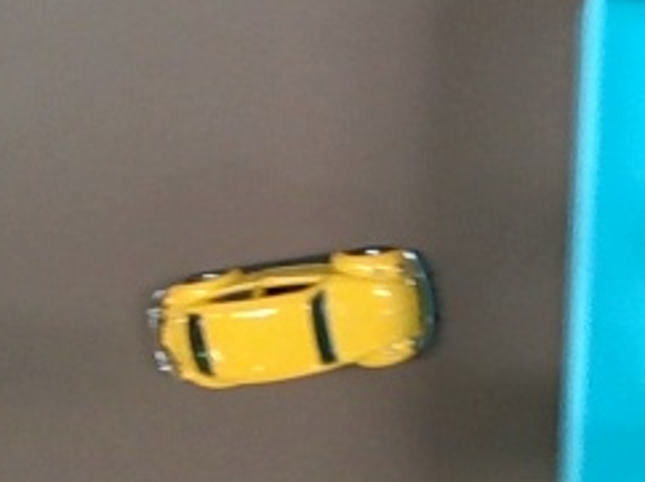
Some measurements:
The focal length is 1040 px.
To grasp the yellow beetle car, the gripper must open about five centimetres.
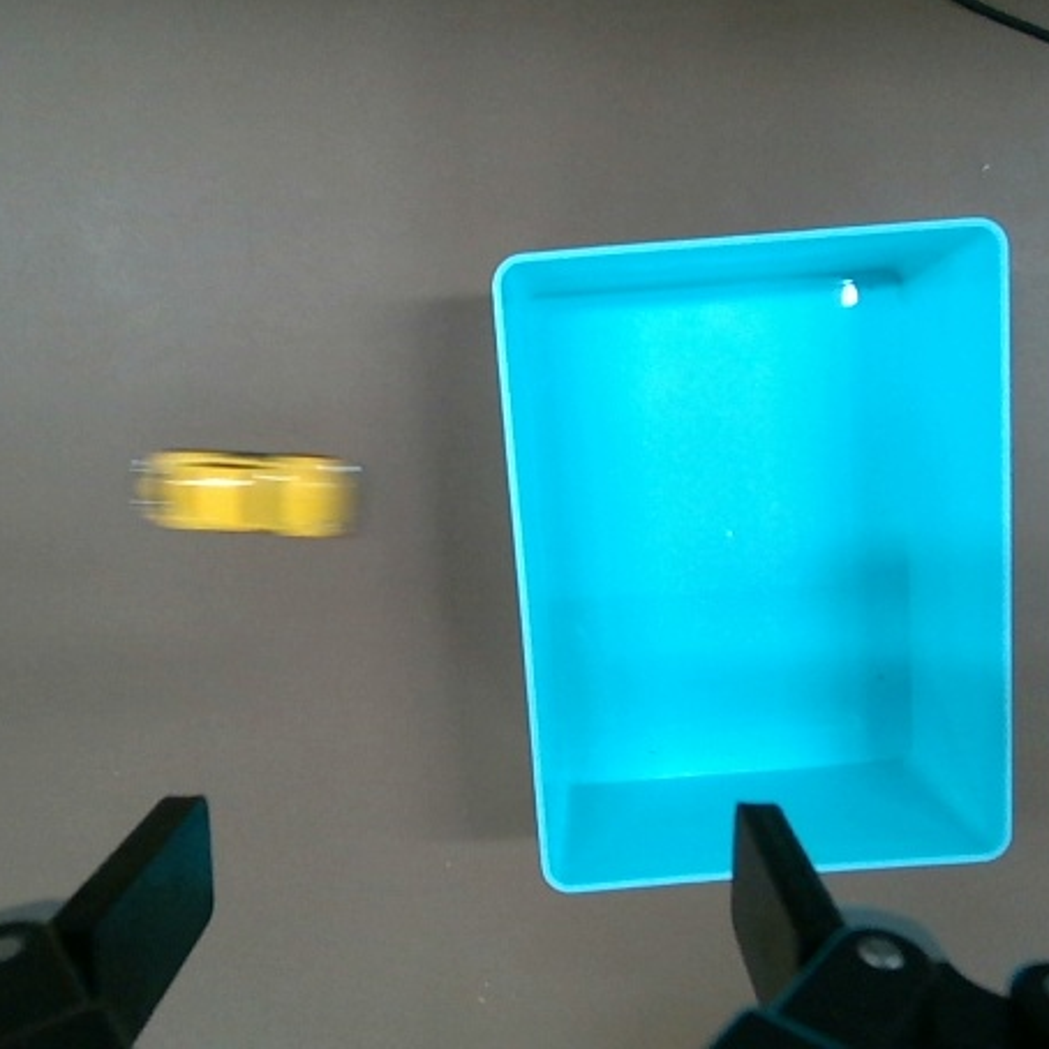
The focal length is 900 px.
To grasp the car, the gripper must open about five centimetres.
